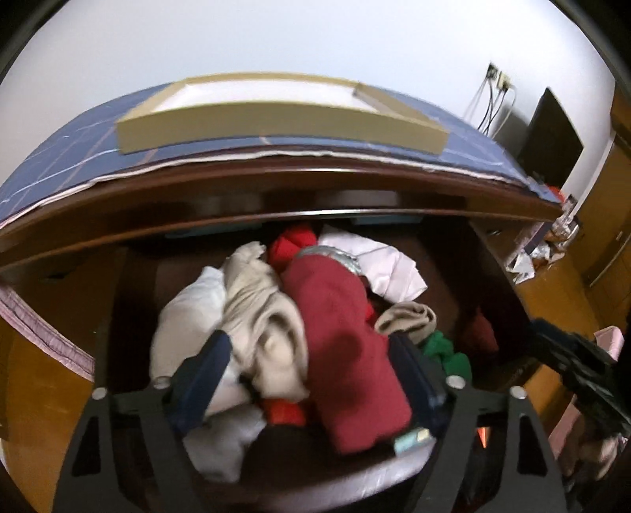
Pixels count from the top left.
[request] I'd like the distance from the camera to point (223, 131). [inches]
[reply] 5.9 inches.
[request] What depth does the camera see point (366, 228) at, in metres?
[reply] 0.320 metres.
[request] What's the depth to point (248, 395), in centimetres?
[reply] 14.0 centimetres.
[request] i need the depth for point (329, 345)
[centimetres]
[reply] 13.7 centimetres.
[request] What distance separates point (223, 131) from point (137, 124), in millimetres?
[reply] 71 millimetres.
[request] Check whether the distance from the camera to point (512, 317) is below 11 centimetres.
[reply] No.
